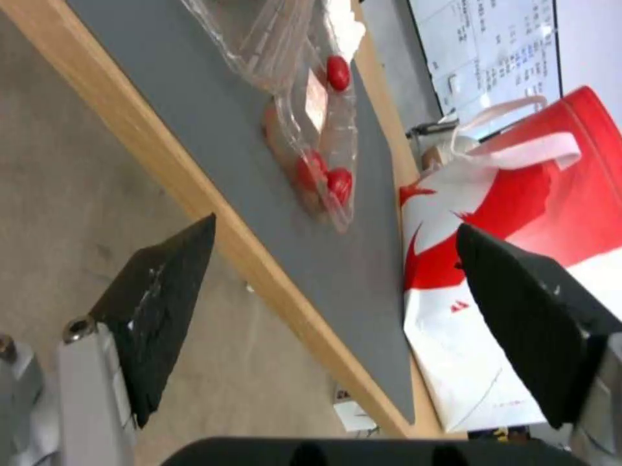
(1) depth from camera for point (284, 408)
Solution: That's 129.1 centimetres.
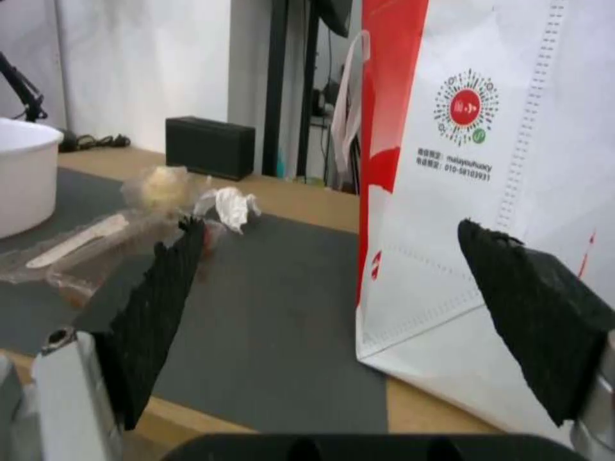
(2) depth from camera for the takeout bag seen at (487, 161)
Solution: That's 24.1 centimetres.
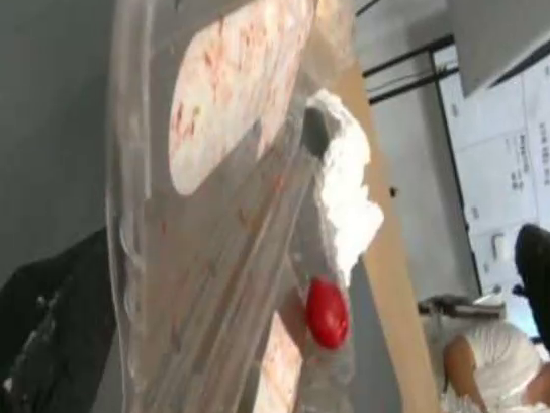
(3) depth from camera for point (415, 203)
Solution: That's 335.5 centimetres.
